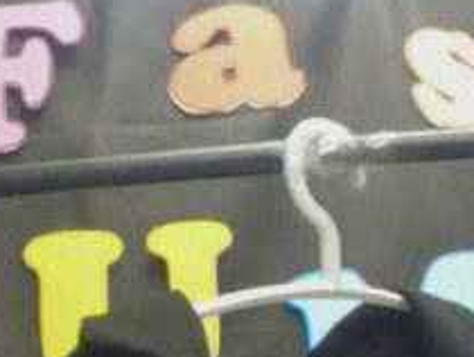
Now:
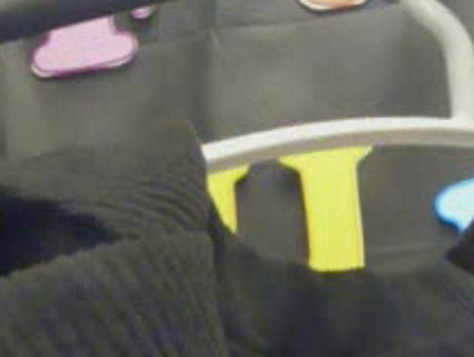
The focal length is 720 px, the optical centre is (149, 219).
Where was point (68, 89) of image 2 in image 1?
out of view
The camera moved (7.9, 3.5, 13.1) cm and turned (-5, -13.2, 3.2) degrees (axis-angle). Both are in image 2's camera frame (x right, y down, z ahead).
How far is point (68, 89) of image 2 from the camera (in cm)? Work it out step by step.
In image 1: out of view, so can't triangulate
Depth by eye ≈ 111.6 cm
